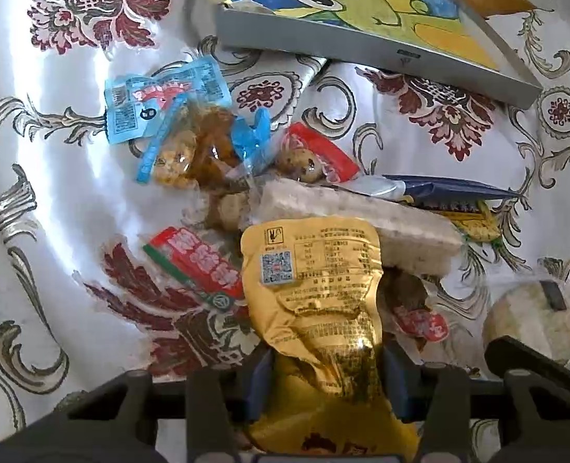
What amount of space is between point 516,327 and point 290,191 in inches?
5.14

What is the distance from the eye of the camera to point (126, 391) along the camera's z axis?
82mm

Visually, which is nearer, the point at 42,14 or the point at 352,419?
the point at 352,419

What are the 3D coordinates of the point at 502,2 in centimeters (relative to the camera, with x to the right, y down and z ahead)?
(34.0, -38.6, 47.4)

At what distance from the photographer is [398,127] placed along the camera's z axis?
30.8cm

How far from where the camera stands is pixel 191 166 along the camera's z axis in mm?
239

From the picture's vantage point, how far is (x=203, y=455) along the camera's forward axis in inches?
2.35

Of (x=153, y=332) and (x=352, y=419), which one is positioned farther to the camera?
(x=153, y=332)

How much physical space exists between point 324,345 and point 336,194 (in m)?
0.103

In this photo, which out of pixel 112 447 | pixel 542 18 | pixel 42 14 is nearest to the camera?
pixel 112 447

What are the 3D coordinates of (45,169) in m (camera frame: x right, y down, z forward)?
(-0.134, -0.036, 0.183)

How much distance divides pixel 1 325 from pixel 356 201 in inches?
7.67

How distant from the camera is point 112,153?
0.756 ft

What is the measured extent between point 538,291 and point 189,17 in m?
0.349

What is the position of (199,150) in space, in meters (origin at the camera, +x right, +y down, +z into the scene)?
(-0.055, -0.051, 0.238)

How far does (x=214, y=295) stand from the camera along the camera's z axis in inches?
7.97

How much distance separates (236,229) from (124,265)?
0.229 ft

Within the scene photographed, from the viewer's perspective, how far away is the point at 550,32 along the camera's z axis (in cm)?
39.0

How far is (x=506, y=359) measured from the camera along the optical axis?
0.138 m

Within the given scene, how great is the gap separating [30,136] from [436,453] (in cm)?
23.2

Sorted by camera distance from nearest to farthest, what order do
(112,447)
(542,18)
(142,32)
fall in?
(112,447) → (142,32) → (542,18)

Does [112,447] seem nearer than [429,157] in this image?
Yes

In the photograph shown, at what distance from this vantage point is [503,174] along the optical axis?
0.320m
